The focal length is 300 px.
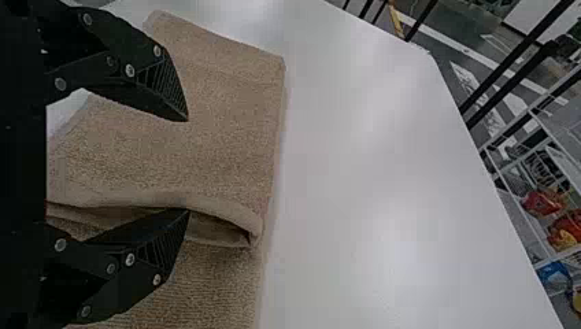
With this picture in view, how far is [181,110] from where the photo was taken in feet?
0.58

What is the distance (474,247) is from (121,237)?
34.6 cm

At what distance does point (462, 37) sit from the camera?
5.49 metres

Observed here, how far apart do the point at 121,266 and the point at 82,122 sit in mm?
161

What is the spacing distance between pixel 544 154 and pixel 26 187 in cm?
256.9

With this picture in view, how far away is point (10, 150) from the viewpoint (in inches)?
3.39

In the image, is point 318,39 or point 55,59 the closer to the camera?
point 55,59

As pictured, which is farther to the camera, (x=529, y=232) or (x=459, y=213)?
(x=529, y=232)

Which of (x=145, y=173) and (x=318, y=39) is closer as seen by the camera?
(x=145, y=173)

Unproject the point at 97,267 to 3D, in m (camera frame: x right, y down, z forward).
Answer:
(-0.078, 0.041, 0.116)

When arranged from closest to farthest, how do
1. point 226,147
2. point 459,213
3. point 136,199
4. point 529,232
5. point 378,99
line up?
point 136,199 → point 226,147 → point 459,213 → point 378,99 → point 529,232

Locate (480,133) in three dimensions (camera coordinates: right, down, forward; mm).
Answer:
(1737, -277, 2769)

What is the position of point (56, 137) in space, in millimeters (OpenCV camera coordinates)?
(-176, -19, 218)

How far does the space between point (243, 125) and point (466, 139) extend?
41.4 cm

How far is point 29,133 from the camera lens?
0.09m

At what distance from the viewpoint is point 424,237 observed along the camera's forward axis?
1.015 ft

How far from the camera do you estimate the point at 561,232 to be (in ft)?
3.98

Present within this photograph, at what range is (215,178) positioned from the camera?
0.809 ft

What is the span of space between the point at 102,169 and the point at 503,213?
471 mm

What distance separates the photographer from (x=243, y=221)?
0.21m

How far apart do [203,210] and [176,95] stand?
7.9 centimetres

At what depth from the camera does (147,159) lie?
23.4 centimetres

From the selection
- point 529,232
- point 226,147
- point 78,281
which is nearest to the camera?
point 78,281
